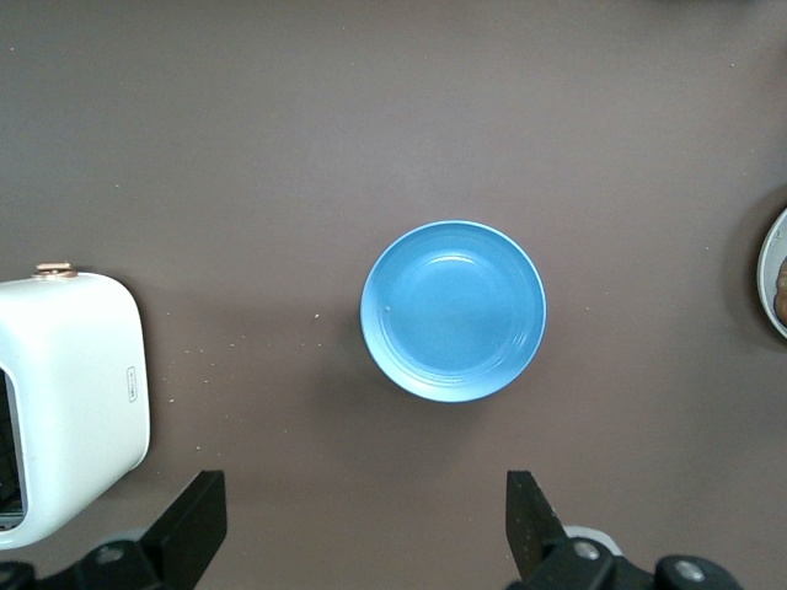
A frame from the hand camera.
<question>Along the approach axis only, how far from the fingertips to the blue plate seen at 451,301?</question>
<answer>approximately 36.7 centimetres</answer>
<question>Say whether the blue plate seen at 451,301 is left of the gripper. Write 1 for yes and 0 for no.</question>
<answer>0</answer>
